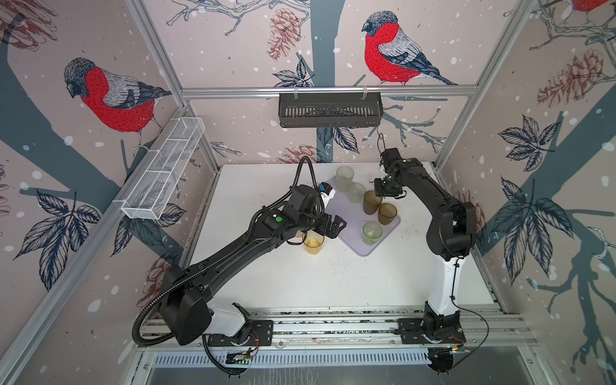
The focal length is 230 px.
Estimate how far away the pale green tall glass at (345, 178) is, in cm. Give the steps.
True size ≈ 12.8 cm
Edges: (345, 165), (345, 192)
Apparent size = 192 − 165 = 27 px
Depth = focal length × true size ÷ apparent size = 230 × 12.8 ÷ 27 = 109.0 cm
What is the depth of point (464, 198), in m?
1.051
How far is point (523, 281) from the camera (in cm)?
75.8
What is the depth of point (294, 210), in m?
0.586
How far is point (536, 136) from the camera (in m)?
0.689
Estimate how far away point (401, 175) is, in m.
0.703
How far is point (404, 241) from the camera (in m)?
0.961
